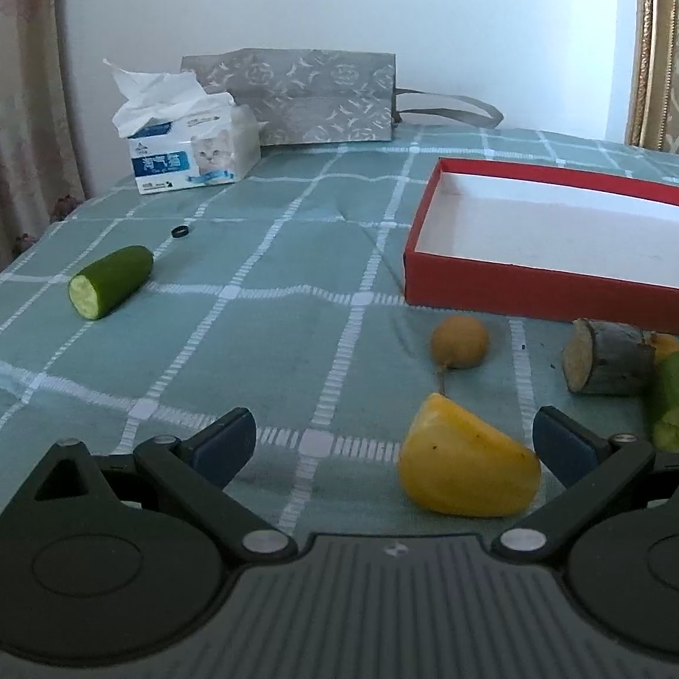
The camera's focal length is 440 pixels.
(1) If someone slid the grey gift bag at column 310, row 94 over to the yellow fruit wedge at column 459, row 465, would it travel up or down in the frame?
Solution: down
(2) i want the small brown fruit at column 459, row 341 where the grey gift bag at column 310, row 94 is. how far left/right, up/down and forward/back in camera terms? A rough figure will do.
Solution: 0.14 m to the left, then 0.29 m up, then 0.30 m forward
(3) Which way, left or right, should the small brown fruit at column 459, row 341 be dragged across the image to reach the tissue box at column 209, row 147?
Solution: left
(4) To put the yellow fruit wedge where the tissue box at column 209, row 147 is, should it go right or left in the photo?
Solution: left
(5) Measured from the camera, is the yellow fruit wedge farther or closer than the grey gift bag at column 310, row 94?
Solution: closer
